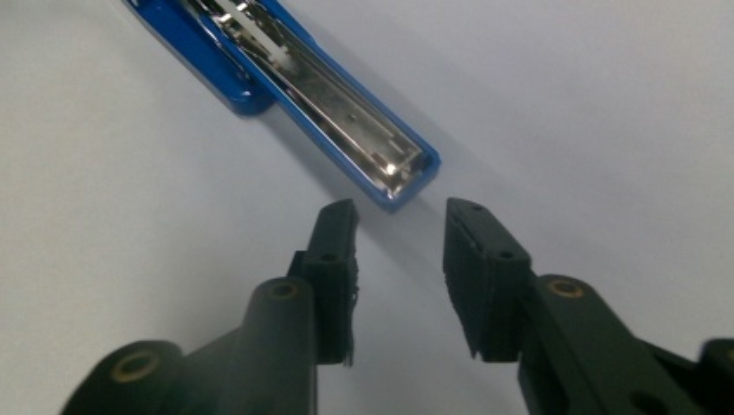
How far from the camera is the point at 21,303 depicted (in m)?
0.151

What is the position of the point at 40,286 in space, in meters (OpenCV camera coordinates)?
(-0.133, 0.032, 0.152)

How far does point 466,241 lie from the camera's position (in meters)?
0.081

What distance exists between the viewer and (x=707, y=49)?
0.162 meters

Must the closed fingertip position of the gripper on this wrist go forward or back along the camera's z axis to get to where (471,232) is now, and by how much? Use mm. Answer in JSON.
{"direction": "back", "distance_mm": 31}

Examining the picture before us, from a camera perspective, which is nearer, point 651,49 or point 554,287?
point 554,287

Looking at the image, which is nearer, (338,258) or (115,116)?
(338,258)

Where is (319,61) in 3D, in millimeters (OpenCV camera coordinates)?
(-17, -52, 135)

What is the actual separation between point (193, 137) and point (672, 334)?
0.203 m

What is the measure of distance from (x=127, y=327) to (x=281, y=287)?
0.109m

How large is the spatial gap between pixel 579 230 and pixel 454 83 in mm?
80

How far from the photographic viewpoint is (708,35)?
0.538ft

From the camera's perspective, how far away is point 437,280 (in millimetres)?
141

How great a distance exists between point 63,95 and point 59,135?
0.022m

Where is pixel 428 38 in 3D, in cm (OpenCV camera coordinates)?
(2.9, -7.9, 17.5)

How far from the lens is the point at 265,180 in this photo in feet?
0.523

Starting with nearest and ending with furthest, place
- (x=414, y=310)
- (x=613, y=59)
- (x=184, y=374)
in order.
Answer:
1. (x=184, y=374)
2. (x=414, y=310)
3. (x=613, y=59)

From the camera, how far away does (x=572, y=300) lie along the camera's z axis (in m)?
0.065

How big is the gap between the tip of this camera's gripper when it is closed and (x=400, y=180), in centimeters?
1.7

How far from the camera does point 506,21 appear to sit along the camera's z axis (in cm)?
17.5

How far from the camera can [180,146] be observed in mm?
168

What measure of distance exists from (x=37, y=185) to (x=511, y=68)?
218 mm

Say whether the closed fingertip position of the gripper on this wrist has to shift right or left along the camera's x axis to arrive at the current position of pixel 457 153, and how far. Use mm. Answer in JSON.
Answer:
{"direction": "right", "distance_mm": 29}

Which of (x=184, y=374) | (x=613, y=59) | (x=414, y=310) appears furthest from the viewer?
(x=613, y=59)

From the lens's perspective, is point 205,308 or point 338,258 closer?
point 338,258

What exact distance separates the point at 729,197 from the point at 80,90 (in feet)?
0.931

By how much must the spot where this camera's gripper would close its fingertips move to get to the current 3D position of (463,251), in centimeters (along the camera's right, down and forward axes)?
(1.3, 0.3, -2.9)
